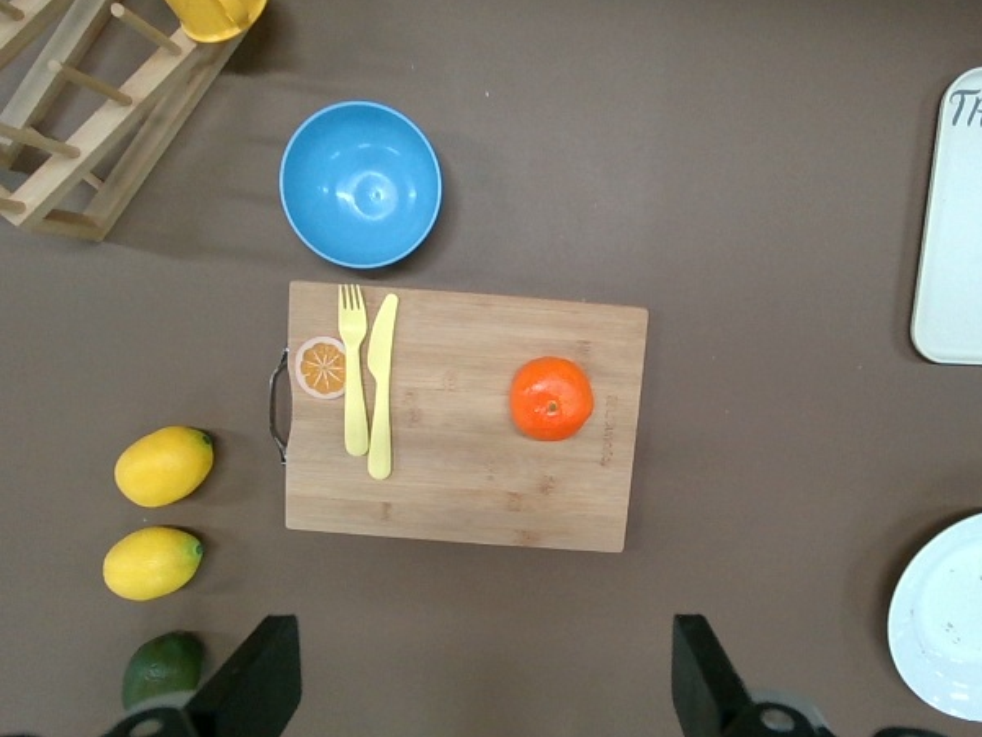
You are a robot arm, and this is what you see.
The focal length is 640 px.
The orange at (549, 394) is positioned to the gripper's right.
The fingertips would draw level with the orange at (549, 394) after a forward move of 0.376 meters.
